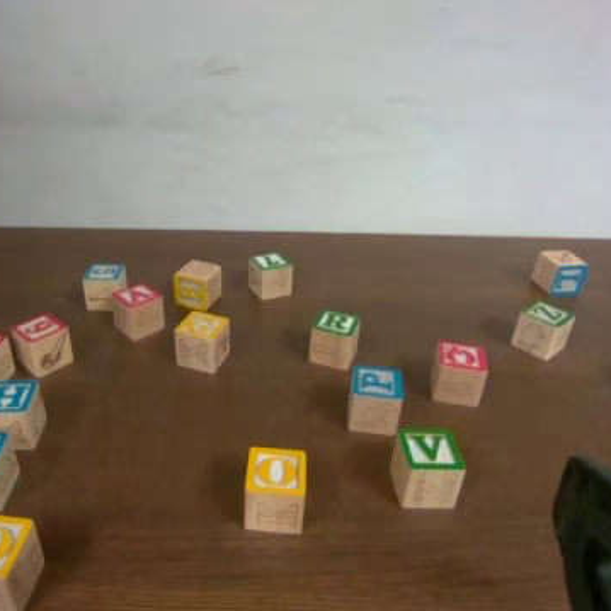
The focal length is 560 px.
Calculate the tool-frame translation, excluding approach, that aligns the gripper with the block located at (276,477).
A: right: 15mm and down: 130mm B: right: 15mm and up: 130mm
A
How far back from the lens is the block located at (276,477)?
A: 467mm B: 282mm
B
